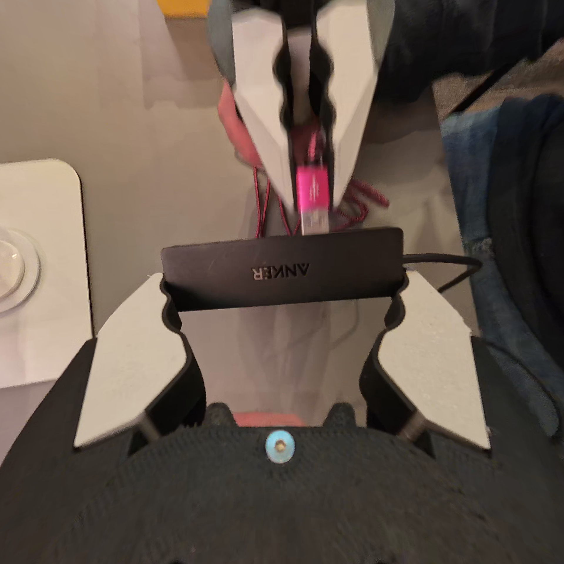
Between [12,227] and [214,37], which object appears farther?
[12,227]

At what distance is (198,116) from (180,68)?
64 mm

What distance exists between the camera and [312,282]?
0.346ft

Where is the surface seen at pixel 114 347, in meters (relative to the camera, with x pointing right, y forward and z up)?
(-0.054, 0.076, -0.021)

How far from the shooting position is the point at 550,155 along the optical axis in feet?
0.844

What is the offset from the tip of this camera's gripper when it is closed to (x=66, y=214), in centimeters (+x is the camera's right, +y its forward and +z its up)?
(-22.5, 10.4, 6.0)

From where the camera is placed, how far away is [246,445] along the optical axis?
1.93 inches

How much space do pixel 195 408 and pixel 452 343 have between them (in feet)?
0.770

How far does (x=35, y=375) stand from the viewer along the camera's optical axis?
229 millimetres

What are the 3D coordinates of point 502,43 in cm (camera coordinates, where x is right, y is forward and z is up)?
(20.0, 21.5, 21.7)

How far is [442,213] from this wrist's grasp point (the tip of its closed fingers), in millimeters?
236

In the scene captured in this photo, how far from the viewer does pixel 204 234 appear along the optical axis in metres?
0.256

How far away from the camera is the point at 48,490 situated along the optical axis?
0.152 feet

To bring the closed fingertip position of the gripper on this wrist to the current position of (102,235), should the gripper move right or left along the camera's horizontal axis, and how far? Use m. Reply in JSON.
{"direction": "left", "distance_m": 0.189}

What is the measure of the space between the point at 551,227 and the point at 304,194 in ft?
0.988

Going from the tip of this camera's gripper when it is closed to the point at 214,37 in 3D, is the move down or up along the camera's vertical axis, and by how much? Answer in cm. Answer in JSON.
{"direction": "up", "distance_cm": 11.1}

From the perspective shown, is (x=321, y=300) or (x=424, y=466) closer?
(x=424, y=466)

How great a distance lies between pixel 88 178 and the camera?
0.840ft

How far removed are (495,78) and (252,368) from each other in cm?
91.8

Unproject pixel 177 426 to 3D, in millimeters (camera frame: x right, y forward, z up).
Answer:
(-31, 69, -42)

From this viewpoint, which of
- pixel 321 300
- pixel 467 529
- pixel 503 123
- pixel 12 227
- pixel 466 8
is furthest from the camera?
pixel 503 123

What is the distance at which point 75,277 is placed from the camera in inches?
9.47

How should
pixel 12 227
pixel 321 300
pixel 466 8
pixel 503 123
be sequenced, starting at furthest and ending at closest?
1. pixel 503 123
2. pixel 12 227
3. pixel 466 8
4. pixel 321 300

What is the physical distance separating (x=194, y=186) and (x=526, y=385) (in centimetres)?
42.8

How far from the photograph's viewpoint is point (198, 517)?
0.132 ft

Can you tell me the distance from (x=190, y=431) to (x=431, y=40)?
324mm

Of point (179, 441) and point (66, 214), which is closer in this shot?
point (179, 441)
